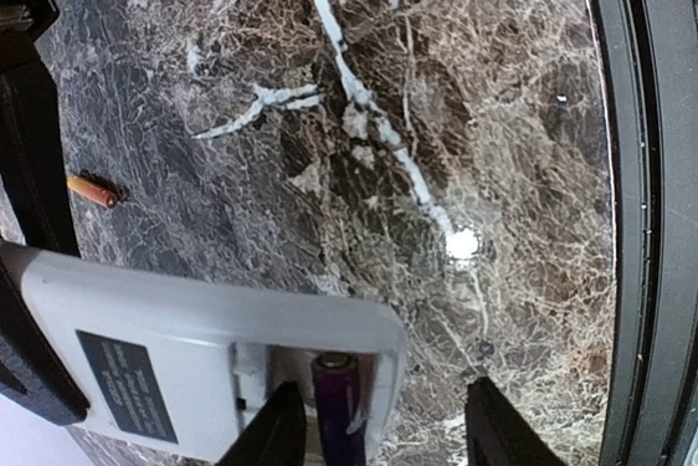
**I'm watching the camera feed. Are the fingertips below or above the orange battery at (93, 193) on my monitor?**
Below.

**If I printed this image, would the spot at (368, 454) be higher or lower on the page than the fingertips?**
Lower.

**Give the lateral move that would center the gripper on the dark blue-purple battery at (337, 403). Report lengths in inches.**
0.4 in to the left.

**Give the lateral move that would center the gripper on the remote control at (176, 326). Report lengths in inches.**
1.5 in to the left.

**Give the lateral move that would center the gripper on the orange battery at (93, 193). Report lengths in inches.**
6.9 in to the left.

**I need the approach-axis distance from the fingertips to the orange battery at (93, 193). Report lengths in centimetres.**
13.4 cm.

